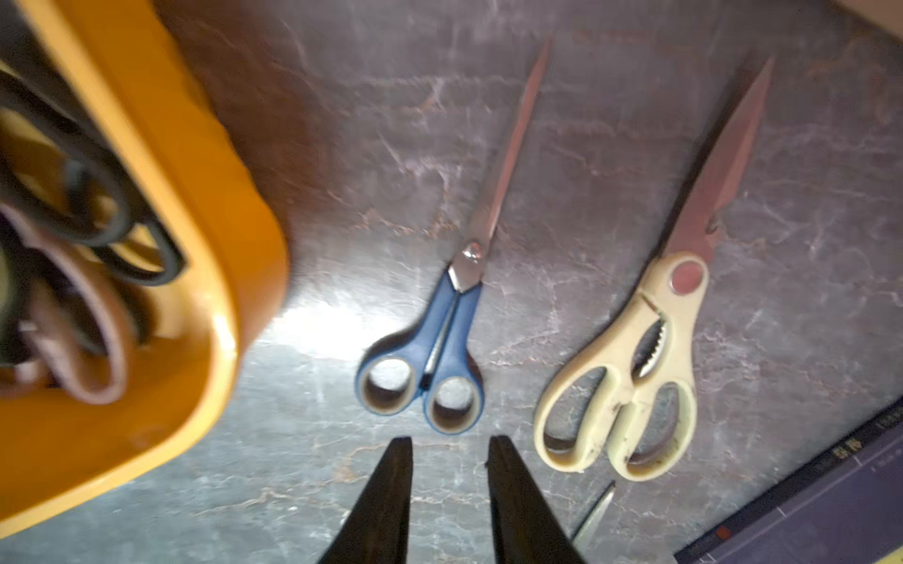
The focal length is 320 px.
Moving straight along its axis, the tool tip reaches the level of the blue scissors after 66 millimetres.
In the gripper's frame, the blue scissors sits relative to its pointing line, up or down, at 10 millimetres up.
